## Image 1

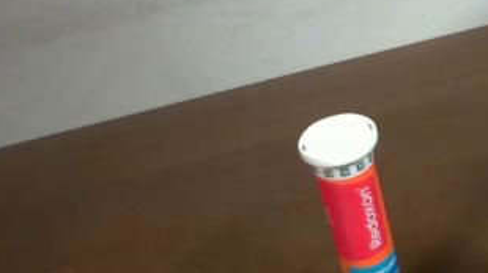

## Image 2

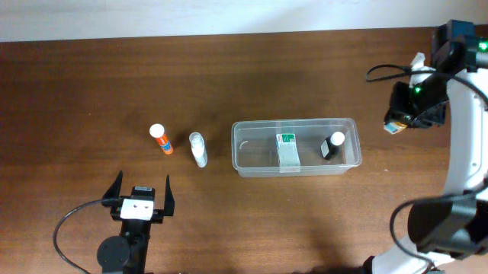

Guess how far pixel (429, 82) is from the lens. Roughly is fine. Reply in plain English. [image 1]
Pixel (429, 82) sits about 505 mm away.
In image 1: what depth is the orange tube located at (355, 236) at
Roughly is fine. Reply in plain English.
It's about 227 mm away.
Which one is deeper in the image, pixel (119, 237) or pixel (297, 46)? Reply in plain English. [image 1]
My answer is pixel (297, 46).
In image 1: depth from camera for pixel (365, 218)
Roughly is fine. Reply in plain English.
It's about 221 mm away.
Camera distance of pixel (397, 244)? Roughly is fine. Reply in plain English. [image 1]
Close to 334 mm.
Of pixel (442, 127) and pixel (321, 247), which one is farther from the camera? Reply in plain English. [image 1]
Farther: pixel (442, 127)
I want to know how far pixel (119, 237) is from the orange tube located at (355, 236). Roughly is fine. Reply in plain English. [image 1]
Just about 275 mm.
